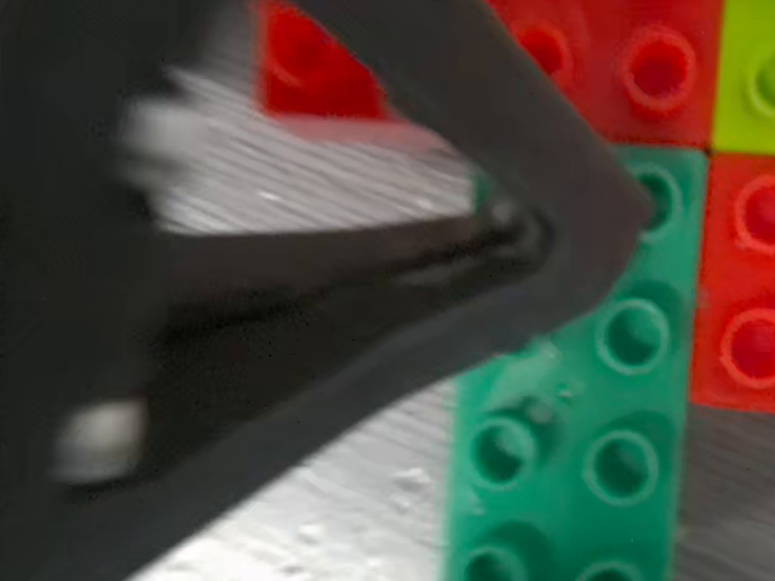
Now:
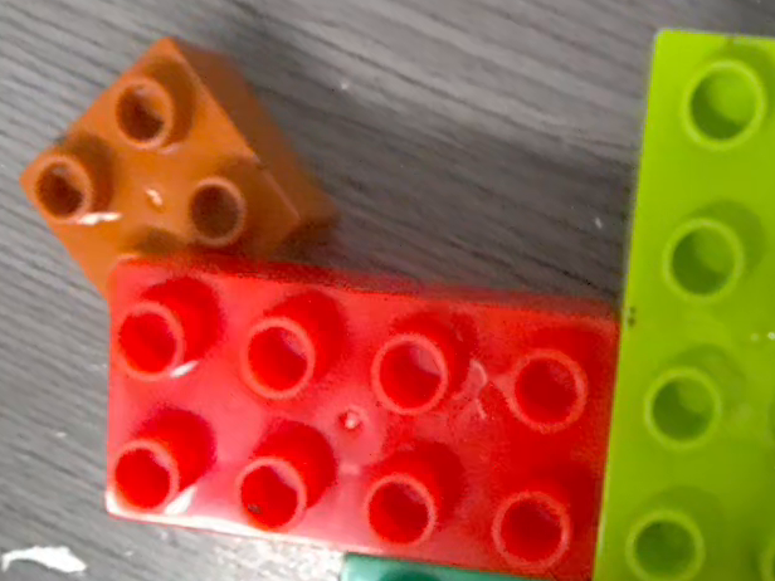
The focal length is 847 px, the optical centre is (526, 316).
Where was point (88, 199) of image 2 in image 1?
moved
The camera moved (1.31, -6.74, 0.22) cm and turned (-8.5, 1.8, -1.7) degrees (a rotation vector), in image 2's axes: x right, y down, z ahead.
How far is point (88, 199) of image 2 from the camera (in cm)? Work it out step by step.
Same point in image 1: it moved, so can't triangulate
Depth ≈ 12.1 cm
